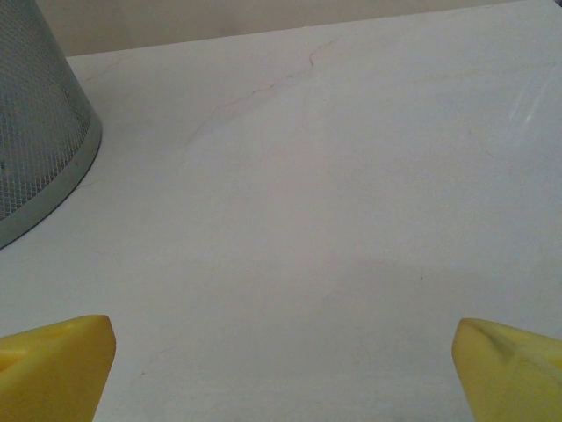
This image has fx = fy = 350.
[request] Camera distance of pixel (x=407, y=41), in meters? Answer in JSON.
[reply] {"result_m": 0.319}
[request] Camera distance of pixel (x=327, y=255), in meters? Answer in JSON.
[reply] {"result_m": 0.186}
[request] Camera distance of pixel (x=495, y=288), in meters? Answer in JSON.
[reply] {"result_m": 0.162}
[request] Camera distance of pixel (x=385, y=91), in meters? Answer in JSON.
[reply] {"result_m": 0.273}
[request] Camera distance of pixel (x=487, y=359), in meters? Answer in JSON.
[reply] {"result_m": 0.080}
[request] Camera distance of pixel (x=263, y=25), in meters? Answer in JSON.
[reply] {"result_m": 0.398}
